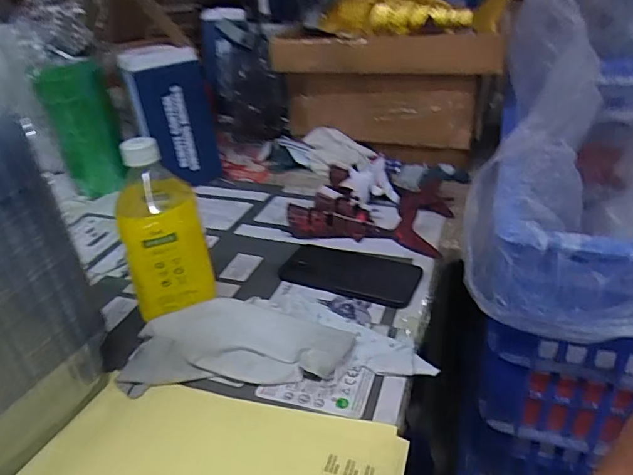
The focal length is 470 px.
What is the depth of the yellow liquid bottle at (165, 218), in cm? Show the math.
Opposite edges: (135, 137), (182, 308)
True size parallel to the image plane ≈ 18.0 cm
Size in pixels = √((182 - 135)² + (308 - 137)²) = 177 px
Depth = focal length · true size / size in pixels = 470 · 18.0 / 177 = 47.8 cm
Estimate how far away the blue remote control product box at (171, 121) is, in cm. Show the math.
Opposite edges: (151, 45), (196, 186)
True size parallel to the image plane ≈ 24.8 cm
Size in pixels = √((196 - 151)² + (186 - 45)²) = 148 px
Depth = focal length · true size / size in pixels = 470 · 24.8 / 148 = 78.8 cm
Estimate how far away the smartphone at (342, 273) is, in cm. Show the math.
Opposite edges: (288, 258), (416, 289)
True size parallel to the image plane ≈ 16.1 cm
Size in pixels = √((416 - 288)² + (289 - 258)²) = 132 px
Depth = focal length · true size / size in pixels = 470 · 16.1 / 132 = 57.3 cm
